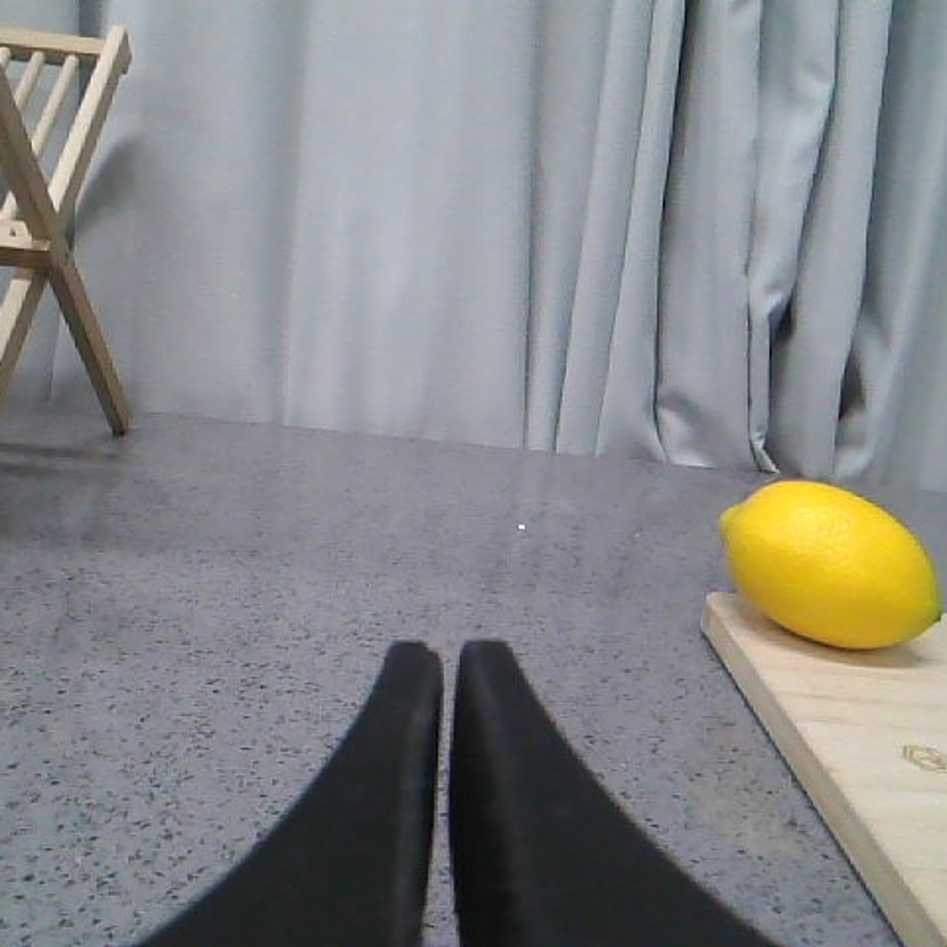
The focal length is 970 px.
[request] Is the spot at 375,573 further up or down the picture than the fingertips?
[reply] up
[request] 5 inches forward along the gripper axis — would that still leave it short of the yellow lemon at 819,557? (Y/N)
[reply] Y
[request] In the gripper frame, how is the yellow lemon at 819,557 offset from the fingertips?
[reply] right: 5.9 inches, then down: 4.4 inches, then forward: 9.8 inches
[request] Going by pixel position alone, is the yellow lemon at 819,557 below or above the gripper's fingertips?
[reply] above
